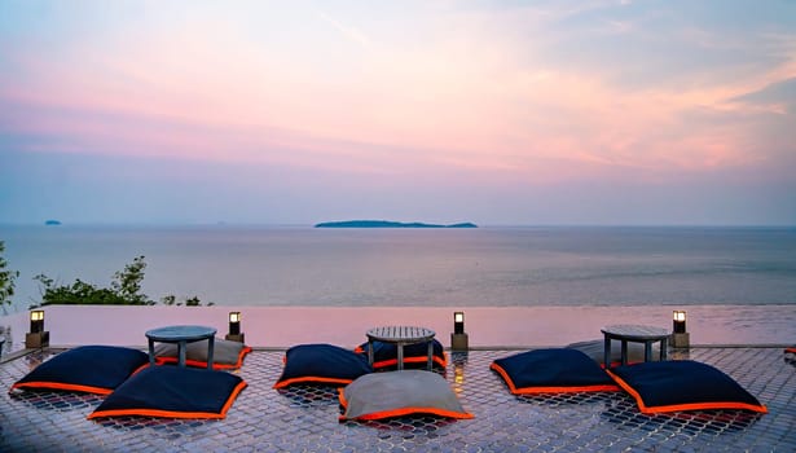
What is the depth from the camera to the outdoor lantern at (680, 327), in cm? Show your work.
Edge pixels: (680, 309), (679, 349)
Physical size across the line of sight: about 33.8 cm
Size in the image = sqrt((680 - 679)^2 + (349 - 309)^2) = 40 px
Focal length: about 570 px
Depth = focal length * physical size / size in the image = 570 * 33.8 / 40 = 481.6 cm
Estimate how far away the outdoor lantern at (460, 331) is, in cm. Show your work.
Edge pixels: (459, 311), (459, 351)
Physical size across the line of sight: about 34.1 cm
Size in the image = 351 - 311 = 40 px
Depth = focal length * physical size / size in the image = 570 * 34.1 / 40 = 485.9 cm
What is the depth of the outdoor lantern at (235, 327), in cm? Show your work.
Edge pixels: (238, 311), (234, 341)
Physical size across the line of sight: about 25.8 cm
Size in the image = sqrt((238 - 234)^2 + (341 - 311)^2) = 30 px
Depth = focal length * physical size / size in the image = 570 * 25.8 / 30 = 490.2 cm
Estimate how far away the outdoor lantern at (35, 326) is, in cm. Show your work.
Edge pixels: (37, 309), (37, 348)
Physical size across the line of sight: about 32.6 cm
Size in the image = 348 - 309 = 39 px
Depth = focal length * physical size / size in the image = 570 * 32.6 / 39 = 476.5 cm
